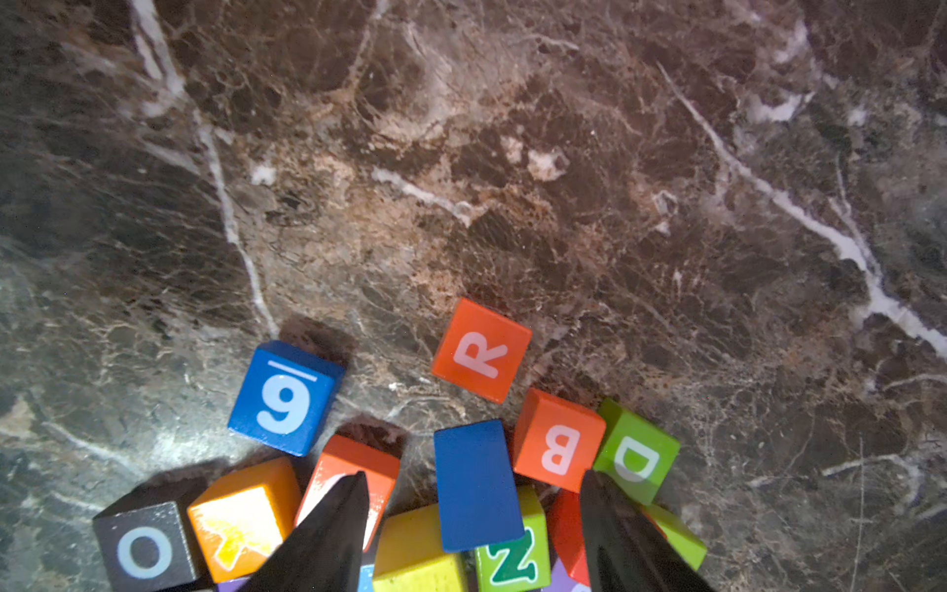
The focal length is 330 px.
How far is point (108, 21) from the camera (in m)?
0.12
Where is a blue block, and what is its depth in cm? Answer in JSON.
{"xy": [481, 516], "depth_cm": 12.0}
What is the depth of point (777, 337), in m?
0.15
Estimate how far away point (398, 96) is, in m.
0.13
